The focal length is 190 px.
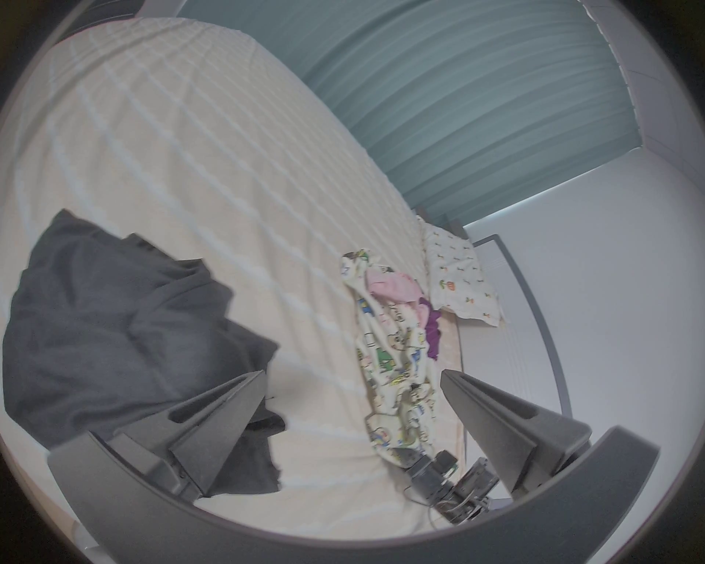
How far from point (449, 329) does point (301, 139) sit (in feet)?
3.11

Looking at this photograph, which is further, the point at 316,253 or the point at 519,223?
the point at 519,223

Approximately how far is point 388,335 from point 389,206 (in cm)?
66.0

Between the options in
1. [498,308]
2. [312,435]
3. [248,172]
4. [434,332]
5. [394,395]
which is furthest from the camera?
[498,308]

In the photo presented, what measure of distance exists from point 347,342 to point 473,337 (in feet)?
2.69

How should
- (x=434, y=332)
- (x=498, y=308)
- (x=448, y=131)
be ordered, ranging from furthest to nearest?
(x=448, y=131), (x=498, y=308), (x=434, y=332)

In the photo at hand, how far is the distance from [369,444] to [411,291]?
0.992ft

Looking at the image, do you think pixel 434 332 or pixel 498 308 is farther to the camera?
pixel 498 308

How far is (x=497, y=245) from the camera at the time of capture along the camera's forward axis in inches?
41.84

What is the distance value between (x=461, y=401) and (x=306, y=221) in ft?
1.16

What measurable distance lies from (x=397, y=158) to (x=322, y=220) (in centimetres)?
118.0

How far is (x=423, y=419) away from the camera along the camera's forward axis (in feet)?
0.88

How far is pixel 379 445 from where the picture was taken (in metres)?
0.24

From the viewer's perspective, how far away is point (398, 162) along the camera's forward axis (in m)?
1.22

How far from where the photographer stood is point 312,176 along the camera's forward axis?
0.42m

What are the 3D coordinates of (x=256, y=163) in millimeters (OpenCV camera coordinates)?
(-177, -218, 293)

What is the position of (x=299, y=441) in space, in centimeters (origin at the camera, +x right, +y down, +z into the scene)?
(-6.6, 19.8, 19.0)

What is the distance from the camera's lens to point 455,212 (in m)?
1.45

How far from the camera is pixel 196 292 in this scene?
0.15m

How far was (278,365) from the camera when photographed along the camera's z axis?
8.40 inches

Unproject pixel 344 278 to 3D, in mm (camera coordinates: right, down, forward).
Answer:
(-16, -7, 373)

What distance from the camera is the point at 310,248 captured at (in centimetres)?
33.0
